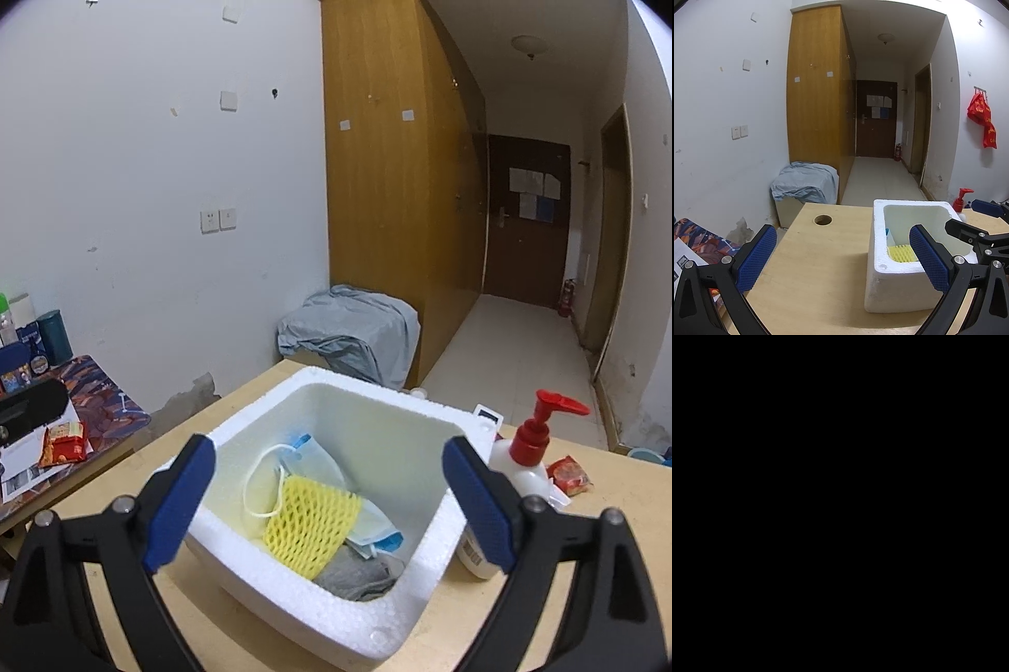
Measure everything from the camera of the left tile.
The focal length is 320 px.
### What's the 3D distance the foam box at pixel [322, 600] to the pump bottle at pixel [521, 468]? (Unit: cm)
About 16.0 centimetres.

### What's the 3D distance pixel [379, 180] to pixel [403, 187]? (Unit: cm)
About 14.3 centimetres.

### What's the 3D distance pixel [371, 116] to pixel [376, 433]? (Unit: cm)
About 166.2 centimetres.

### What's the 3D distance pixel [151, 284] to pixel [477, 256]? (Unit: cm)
About 303.5 centimetres.

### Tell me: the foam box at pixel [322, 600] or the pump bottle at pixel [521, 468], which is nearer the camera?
Pretty sure it's the foam box.

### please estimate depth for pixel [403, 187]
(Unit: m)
That's 1.434 metres.

